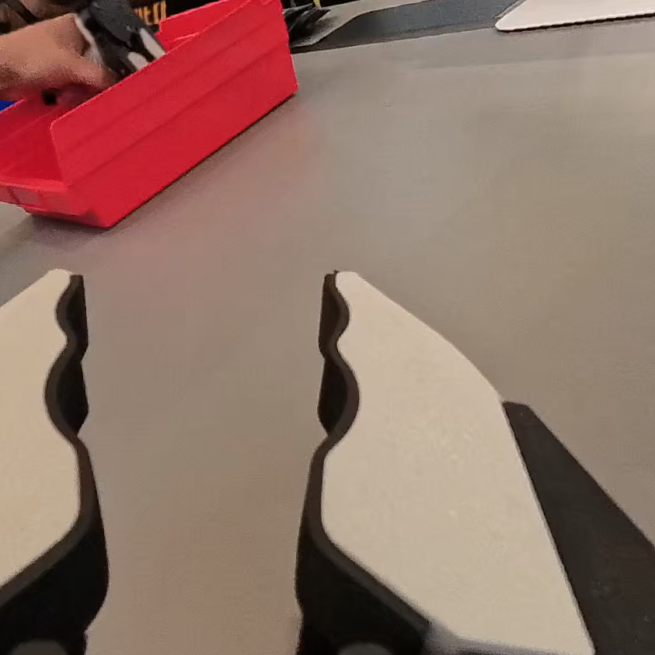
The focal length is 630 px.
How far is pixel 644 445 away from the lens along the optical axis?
8.71 inches

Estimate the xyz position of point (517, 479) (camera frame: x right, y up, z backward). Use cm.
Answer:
(2.3, -1.9, -8.5)

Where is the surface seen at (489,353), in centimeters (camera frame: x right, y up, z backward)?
(6.2, -1.0, -27.3)

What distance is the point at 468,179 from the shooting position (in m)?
0.395

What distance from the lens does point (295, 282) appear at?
0.363 meters

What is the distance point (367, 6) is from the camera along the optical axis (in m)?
0.860

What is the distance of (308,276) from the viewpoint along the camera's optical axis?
36.3cm

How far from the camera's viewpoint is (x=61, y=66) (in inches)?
21.02

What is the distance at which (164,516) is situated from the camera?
0.815 ft

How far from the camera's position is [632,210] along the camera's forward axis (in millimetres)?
324

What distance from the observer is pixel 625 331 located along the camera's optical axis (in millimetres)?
263
